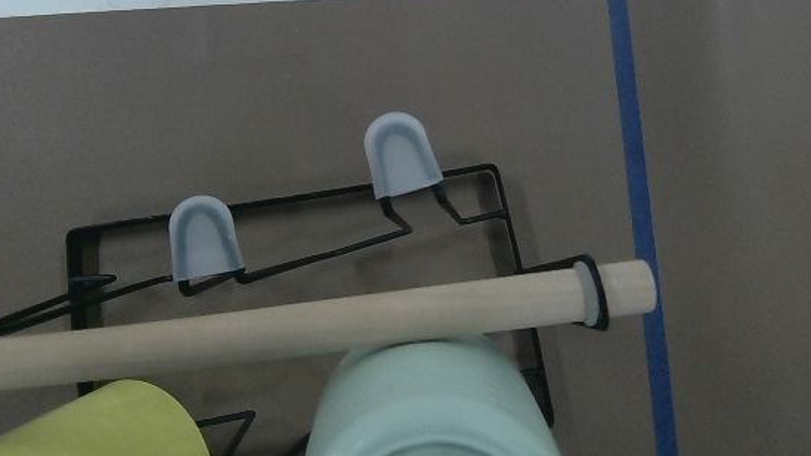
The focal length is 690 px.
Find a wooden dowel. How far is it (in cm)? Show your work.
Location: (541, 298)
Edge pixels: (244, 309), (250, 361)
Size in pixels = √((250 − 244)² + (361 − 309)²) = 52 px
Actual size ≈ 1.5 cm
Distance from the camera = focal length × actual size / size in pixels = 690 × 1.5 / 52 = 19.9 cm
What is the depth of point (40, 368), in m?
0.20
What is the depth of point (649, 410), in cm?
34.1
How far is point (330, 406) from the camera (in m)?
0.19
